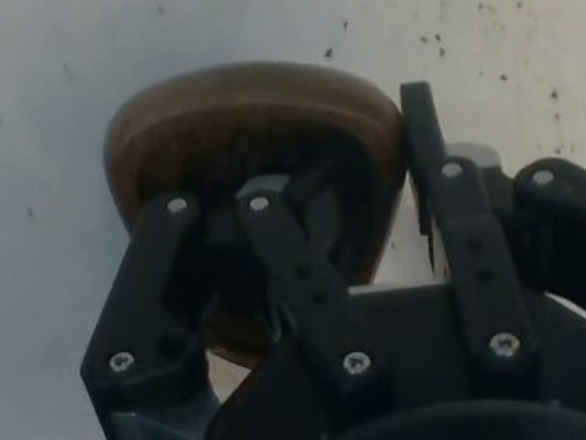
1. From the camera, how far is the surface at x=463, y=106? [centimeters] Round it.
Depth: 39cm.
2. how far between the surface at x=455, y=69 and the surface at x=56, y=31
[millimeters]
That's roughly 150mm.
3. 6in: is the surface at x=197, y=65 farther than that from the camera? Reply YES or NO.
YES.
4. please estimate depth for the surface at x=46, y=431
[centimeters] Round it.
49cm.
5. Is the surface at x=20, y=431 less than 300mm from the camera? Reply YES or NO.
NO.
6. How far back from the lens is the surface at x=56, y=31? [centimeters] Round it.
The surface at x=56, y=31 sits about 37cm away.
